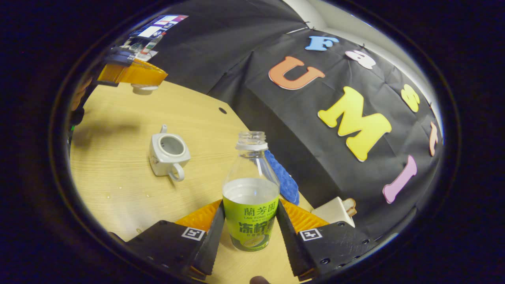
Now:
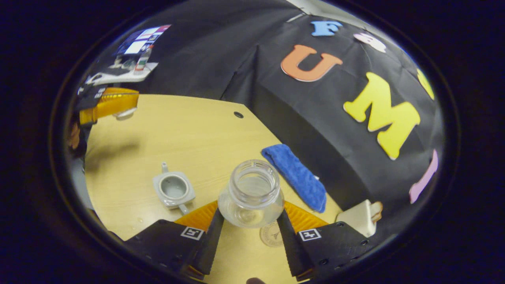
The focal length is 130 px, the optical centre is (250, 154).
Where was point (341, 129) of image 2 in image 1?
[314, 132]
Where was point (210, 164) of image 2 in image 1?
[200, 142]
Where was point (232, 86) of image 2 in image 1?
[220, 86]
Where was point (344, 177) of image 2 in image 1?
[315, 174]
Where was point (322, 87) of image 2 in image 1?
[302, 95]
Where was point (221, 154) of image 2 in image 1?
[208, 136]
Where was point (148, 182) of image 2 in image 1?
[142, 147]
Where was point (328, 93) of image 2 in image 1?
[306, 101]
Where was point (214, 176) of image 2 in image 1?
[203, 152]
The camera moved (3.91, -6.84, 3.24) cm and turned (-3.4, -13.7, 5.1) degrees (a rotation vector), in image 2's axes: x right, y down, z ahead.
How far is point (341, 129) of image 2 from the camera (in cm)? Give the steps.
Match in image 1: (314, 132)
Lens distortion: too large to triangulate
Depth by eye ≈ 45.2 cm
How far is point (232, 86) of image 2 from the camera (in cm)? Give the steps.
Match in image 1: (220, 86)
Lens distortion: too large to triangulate
Depth by eye ≈ 74.7 cm
